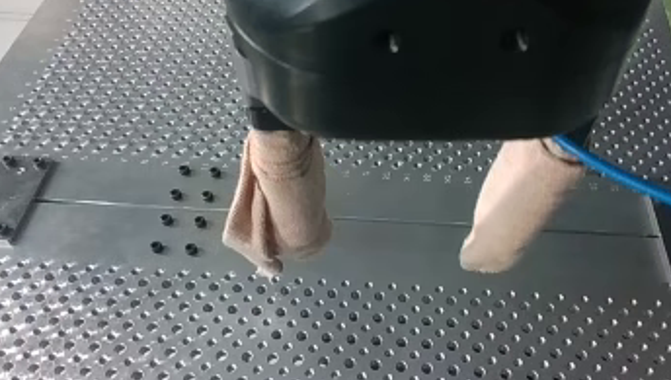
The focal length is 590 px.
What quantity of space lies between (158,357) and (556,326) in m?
0.316

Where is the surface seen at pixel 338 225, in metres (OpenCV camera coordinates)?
(0.003, 0.032, 0.543)

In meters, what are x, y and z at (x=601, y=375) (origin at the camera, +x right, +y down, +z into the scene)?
(0.203, 0.142, 0.442)

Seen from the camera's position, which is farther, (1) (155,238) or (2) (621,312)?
(1) (155,238)

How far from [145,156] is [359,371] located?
310 mm

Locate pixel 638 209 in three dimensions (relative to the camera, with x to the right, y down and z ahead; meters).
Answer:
(0.283, 0.018, 0.540)

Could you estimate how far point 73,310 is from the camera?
50.0 centimetres

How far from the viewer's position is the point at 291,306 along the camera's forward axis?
19.33 inches

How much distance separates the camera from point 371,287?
500 mm

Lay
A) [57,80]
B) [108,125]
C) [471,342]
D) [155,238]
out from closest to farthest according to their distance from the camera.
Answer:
[471,342] → [155,238] → [108,125] → [57,80]

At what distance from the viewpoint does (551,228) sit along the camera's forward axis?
0.531 metres

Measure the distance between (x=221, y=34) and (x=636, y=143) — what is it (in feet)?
1.602

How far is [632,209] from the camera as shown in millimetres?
540

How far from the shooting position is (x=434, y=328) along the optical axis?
0.473 meters

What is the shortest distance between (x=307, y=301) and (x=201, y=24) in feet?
1.354

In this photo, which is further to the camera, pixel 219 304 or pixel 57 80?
pixel 57 80

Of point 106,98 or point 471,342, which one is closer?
point 471,342

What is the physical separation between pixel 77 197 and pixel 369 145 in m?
0.284

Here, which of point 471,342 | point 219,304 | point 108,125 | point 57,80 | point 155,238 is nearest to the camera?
point 471,342

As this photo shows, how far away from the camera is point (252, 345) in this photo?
0.470m

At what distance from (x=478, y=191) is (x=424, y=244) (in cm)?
8.3

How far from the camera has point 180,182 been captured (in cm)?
58.3

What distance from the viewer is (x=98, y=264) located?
526mm
